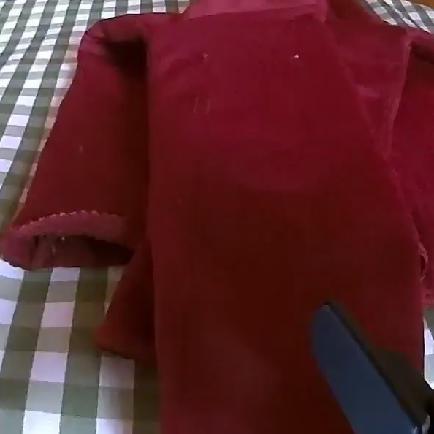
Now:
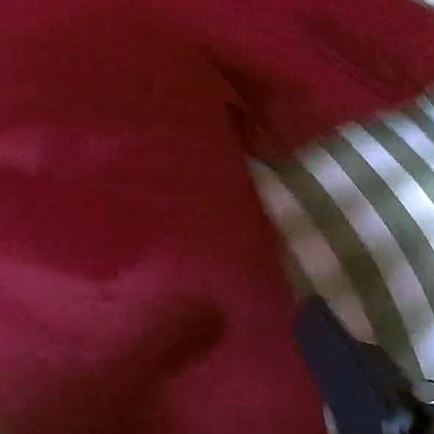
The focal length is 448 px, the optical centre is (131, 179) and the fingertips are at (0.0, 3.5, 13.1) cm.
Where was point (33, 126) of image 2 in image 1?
[241, 208]
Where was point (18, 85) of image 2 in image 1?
[229, 161]
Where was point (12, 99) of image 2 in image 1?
[222, 172]
